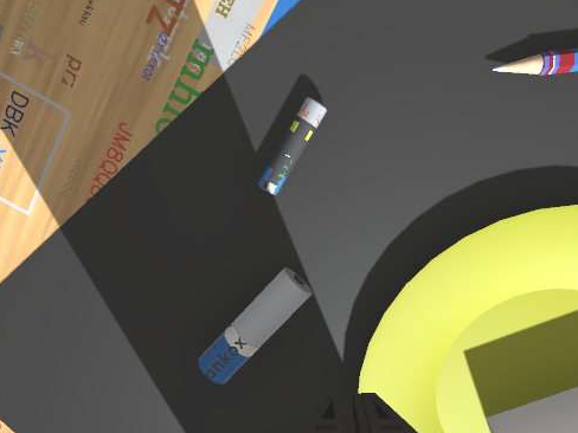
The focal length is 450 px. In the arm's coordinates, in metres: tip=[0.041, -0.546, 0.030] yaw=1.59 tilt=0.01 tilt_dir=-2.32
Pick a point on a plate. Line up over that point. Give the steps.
Plate: pixel (537, 343)
Spot straight below the gripper: (330, 272)
Gap right in the picture: about 0.104 m
Gap up in the picture: about -0.037 m
Picture right, in the arm's axes = (cos(yaw), sin(yaw)) = (cos(1.59), sin(1.59)) = (-0.019, 1.000)
Picture up, in the arm's axes = (-sin(yaw), cos(yaw)) = (-1.000, -0.019)
Move = gap right * picture right + gap up * picture up = 0.104 * (-0.019, 1.000) + (-0.037) * (-1.000, -0.019) = (0.035, 0.105) m
Target = tip + move = (0.041, -0.546) + (0.035, 0.105) = (0.076, -0.441) m
Distance to move = sqrt(0.035^2 + 0.105^2) = 0.111 m
Lined up before moving (within 0.02 m)? 0.111 >= 0.02, so no
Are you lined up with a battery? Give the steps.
Battery: pixel (254, 325)
Spot straight below the gripper: (330, 272)
Gap right in the picture: about -0.036 m
Gap up in the picture: about -0.020 m
Picture right, in the arm's axes = (cos(yaw), sin(yaw)) = (cos(1.59), sin(1.59)) = (-0.019, 1.000)
Picture up, in the arm's axes = (-sin(yaw), cos(yaw)) = (-1.000, -0.019)
Move = gap right * picture right + gap up * picture up = -0.036 * (-0.019, 1.000) + (-0.020) * (-1.000, -0.019) = (0.021, -0.036) m
Target = tip + move = (0.041, -0.546) + (0.021, -0.036) = (0.062, -0.582) m
Distance to move = sqrt(0.021^2 + (-0.036)^2) = 0.042 m
Lined up (within 0.02 m)? 0.042 >= 0.02, so no
